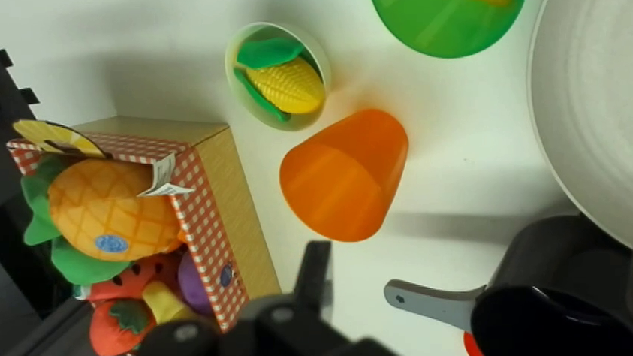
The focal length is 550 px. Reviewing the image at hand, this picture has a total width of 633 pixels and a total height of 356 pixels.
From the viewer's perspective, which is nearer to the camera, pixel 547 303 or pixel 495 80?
pixel 495 80

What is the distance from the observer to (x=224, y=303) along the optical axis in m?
0.48

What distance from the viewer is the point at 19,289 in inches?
85.72

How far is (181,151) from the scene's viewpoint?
1.368 ft

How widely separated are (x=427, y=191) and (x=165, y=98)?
9.66 inches

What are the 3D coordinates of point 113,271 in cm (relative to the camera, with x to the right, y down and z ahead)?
(-16.0, 7.5, 45.6)

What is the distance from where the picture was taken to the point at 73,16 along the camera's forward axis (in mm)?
498

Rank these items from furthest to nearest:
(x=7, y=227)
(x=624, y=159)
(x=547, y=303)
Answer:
(x=7, y=227), (x=547, y=303), (x=624, y=159)

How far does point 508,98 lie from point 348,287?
0.26 m

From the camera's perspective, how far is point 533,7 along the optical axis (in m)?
0.31

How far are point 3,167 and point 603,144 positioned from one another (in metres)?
1.80

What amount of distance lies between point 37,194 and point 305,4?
0.24m

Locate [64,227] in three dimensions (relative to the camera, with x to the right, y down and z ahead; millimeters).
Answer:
(-174, 35, 404)

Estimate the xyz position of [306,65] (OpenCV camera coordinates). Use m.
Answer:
(-0.006, -0.073, 0.364)

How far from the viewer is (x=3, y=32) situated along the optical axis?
556 mm

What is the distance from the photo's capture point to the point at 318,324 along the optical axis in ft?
0.37

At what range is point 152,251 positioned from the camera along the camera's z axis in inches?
16.79

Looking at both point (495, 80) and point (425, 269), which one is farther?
point (425, 269)

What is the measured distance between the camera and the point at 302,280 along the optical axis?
0.433 ft

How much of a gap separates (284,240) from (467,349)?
198 millimetres

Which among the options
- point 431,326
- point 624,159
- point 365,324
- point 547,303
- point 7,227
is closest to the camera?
point 624,159

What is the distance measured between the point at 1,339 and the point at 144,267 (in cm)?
196.3

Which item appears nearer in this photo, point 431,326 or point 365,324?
point 431,326
